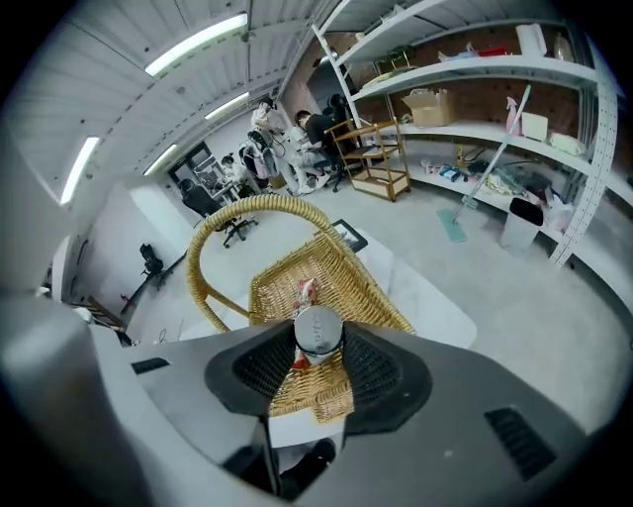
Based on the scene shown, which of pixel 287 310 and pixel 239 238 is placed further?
pixel 239 238

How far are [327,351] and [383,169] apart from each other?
1806mm

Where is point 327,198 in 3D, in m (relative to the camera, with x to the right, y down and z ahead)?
(0.123, -0.644, 1.912)

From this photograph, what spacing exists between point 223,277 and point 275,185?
271.0cm

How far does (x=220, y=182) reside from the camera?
2.227m

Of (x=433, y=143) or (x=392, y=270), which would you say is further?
(x=433, y=143)

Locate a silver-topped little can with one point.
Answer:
(318, 331)

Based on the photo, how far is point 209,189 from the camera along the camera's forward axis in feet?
7.032

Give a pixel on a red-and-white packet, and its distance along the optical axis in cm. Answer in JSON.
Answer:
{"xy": [304, 293], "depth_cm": 19.1}

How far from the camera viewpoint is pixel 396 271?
0.364 m

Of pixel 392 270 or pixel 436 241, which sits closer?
pixel 392 270

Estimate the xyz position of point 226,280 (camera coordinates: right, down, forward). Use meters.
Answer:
(-1.063, 0.383, 1.539)

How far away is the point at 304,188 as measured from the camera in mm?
2248

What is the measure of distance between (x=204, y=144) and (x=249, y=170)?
3.505m

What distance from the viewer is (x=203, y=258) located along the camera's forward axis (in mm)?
2427

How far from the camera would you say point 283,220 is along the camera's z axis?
2003 millimetres

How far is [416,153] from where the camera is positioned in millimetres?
1444

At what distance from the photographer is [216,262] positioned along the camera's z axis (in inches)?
79.29

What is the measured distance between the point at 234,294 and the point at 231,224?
1.359 metres
